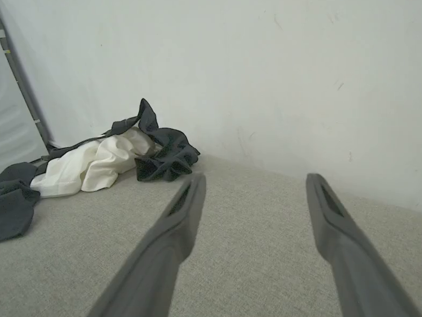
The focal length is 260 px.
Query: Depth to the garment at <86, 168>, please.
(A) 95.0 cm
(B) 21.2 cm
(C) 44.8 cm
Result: (C)
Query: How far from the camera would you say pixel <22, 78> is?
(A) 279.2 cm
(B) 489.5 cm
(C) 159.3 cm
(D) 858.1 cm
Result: (C)
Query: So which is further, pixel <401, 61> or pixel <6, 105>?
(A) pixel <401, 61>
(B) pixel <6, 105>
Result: (B)
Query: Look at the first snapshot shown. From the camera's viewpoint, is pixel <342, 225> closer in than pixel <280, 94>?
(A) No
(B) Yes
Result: (B)
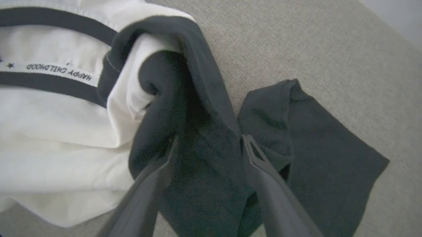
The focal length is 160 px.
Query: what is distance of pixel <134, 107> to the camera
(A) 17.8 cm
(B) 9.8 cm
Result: (B)
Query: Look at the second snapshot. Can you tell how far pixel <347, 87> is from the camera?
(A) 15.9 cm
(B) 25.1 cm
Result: (A)
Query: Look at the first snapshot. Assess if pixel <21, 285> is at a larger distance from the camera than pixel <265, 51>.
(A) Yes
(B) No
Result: (B)
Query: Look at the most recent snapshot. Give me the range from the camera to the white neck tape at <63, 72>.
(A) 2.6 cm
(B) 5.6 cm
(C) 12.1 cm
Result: (C)
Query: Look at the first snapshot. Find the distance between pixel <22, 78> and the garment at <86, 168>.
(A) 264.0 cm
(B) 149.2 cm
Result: (B)
